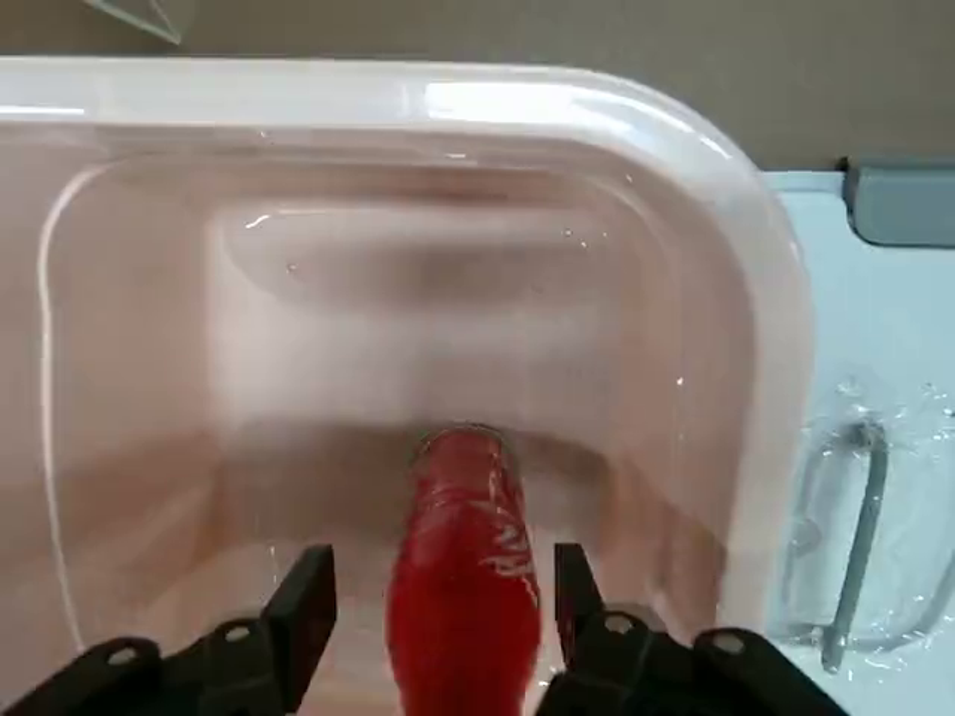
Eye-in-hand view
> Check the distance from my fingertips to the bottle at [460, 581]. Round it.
Around 4 cm.
